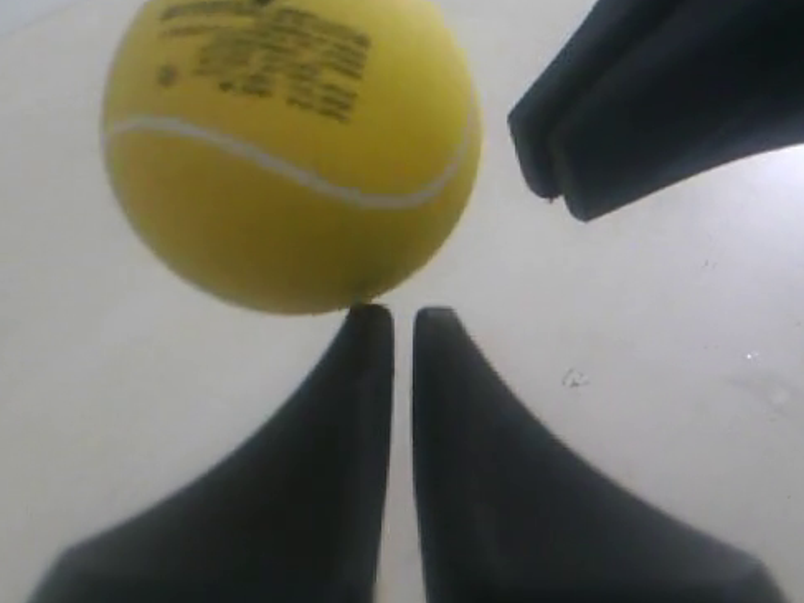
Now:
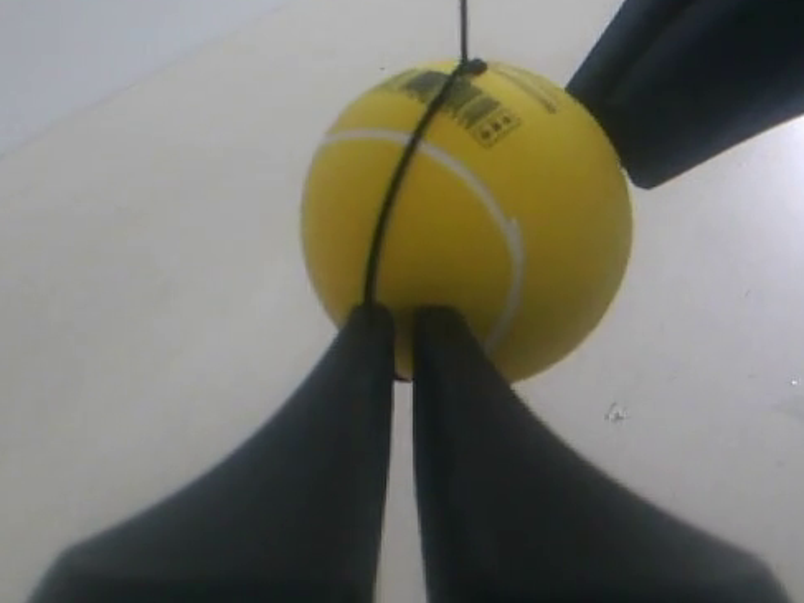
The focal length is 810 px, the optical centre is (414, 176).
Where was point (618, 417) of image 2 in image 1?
[574, 383]
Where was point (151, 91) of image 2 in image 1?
[90, 12]
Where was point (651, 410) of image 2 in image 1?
[607, 379]
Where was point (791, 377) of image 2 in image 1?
[745, 350]
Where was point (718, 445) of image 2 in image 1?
[673, 416]
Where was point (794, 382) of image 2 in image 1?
[748, 355]
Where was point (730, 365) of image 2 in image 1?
[686, 336]
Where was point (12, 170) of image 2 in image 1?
out of view
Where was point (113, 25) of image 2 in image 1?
out of view
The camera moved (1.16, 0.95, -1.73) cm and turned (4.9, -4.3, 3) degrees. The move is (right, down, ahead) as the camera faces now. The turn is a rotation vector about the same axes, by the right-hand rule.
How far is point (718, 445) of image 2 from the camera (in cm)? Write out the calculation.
Match in image 1: (673, 416)
Lens distortion: small
Without the rotation = (673, 416) rotated by (-4.9, 4.3, -3) degrees = (766, 485)
Parallax in x = 766 - 718 = 48 px
Pixels from centre = 766 - 414 = 352 px
Depth = (focal length * move right - pixels from centre * move ahead) / parallax = (810 * 1.16 - 352 * (-1.73)) / 48 = (939.6 - (-608.96)) / 48 = 1548.56 / 48 = 32.3 cm
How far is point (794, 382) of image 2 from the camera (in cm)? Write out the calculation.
Match in image 1: (748, 355)
Lens distortion: small
Without the rotation = (748, 355) rotated by (-4.9, 4.3, -3) degrees = (842, 416)
Parallax in x = 842 - 794 = 48 px
Pixels from centre = 842 - 414 = 428 px
Depth = (focal length * move right - pixels from centre * move ahead) / parallax = (810 * 1.16 - 428 * (-1.73)) / 48 = (939.6 - (-740.44)) / 48 = 1680.04 / 48 = 35.0 cm
